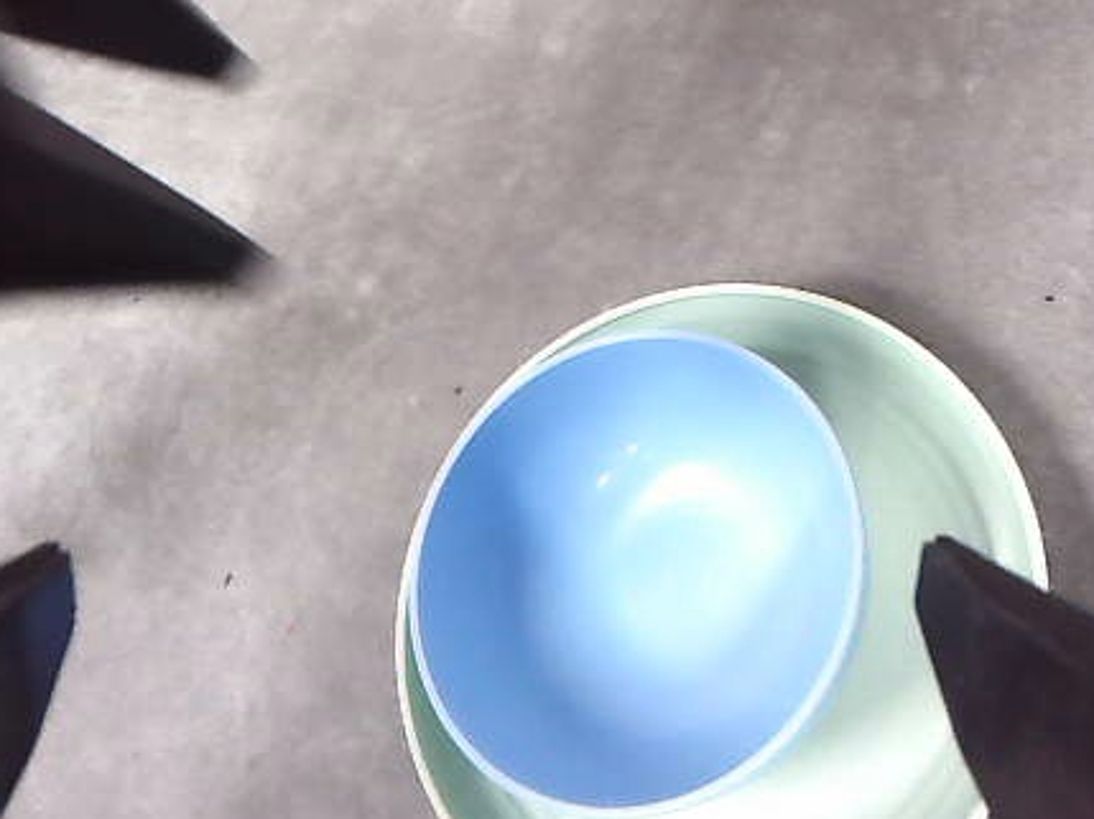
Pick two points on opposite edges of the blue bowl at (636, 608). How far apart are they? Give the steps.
True size: about 13.2 cm
Edge pixels: (636, 338), (636, 807)
Size in pixels = 807 - 338 = 469 px
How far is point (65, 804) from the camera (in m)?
0.45
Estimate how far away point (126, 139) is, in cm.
65.5
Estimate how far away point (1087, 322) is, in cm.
33.9
